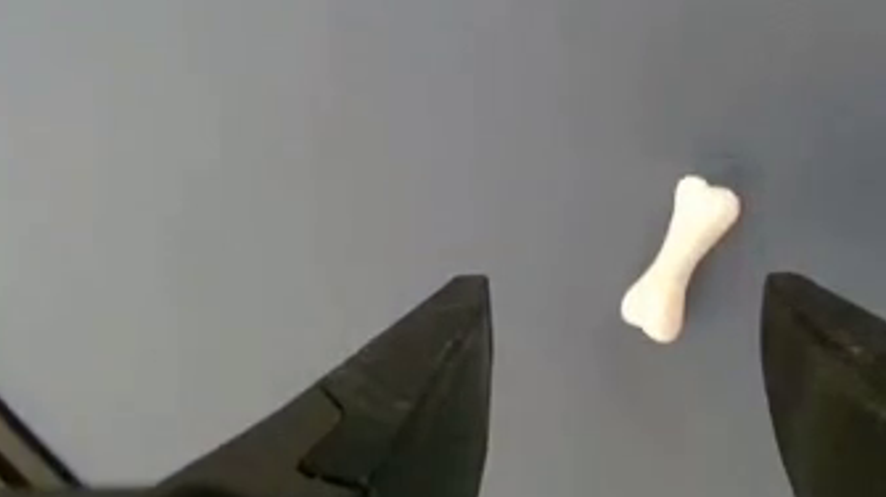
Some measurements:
Prompt: how far left-right is the white bone trinket at pixel x=675, y=255 relative to the hand
Use a full sentence.
Response: In the left-right direction, the white bone trinket at pixel x=675, y=255 is displaced from the claw by 0.3in right.

Prompt: How far ahead of the fingertips is the white bone trinket at pixel x=675, y=255, measured along the gripper's pointing direction? Use a full sentence.
Response: Moving straight along its axis, the tool tip reaches the level of the white bone trinket at pixel x=675, y=255 after 1.0in.

